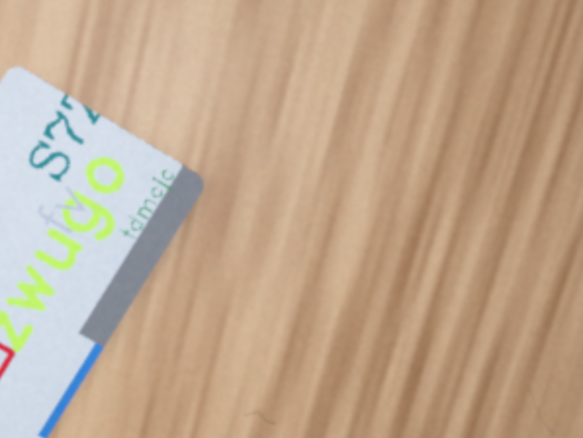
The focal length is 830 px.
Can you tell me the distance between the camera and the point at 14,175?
0.630ft

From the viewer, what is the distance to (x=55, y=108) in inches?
7.49

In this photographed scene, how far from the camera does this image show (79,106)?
0.627 feet

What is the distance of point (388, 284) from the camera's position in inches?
8.44

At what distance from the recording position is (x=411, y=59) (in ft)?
0.665

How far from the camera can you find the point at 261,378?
214 millimetres

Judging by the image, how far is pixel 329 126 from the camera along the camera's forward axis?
0.203 meters

